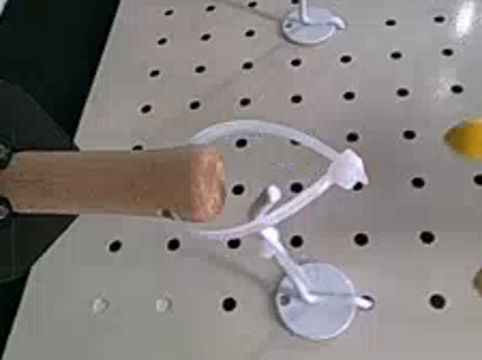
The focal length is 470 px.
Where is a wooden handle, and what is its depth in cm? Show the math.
Pixel: (161, 183)
Edges: (61, 153), (61, 213)
Span in the image = 213 − 153 = 60 px
Actual span ≈ 1.5 cm
Distance from the camera = focal length × actual span / span in the image = 470 × 1.5 / 60 = 11.8 cm
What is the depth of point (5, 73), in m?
0.331
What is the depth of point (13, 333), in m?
0.202
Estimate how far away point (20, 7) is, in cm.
37.2
